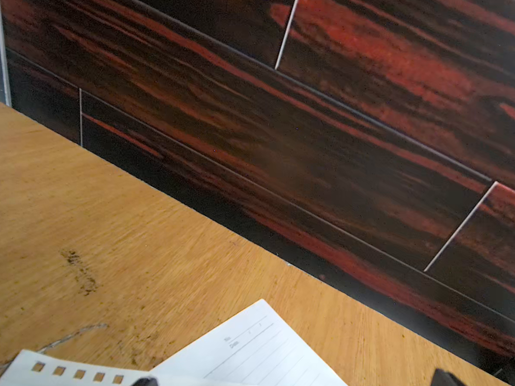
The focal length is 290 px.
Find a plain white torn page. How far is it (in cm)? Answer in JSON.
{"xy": [253, 351], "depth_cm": 20.3}
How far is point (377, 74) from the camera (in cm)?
26.2
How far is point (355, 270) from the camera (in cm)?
35.2
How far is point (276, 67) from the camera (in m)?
0.284
